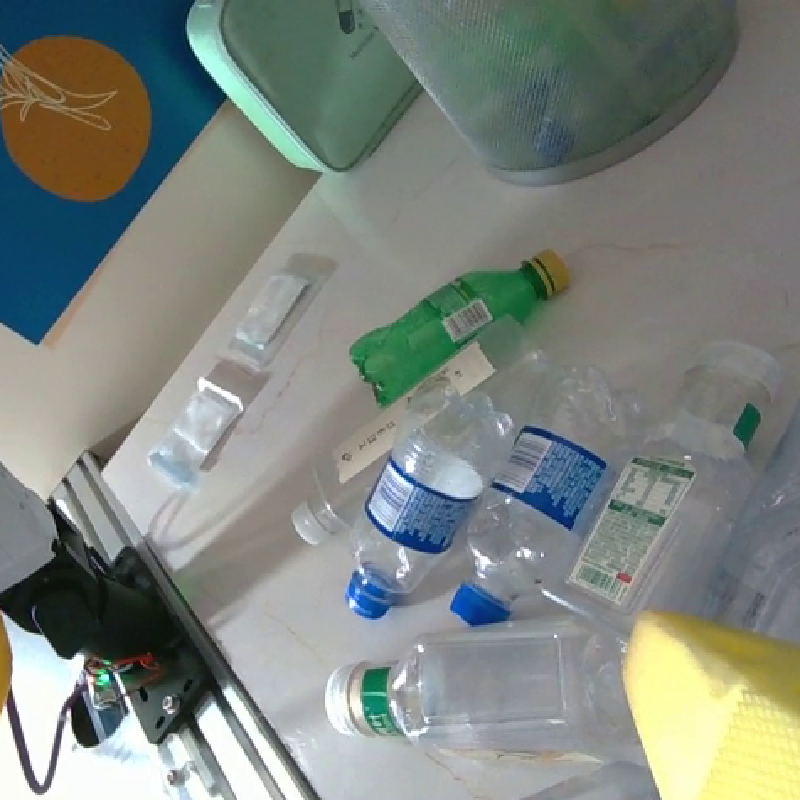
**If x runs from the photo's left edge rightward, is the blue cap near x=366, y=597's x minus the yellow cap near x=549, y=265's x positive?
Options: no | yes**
no

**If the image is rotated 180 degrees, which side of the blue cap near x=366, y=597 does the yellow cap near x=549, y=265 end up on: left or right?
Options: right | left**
left

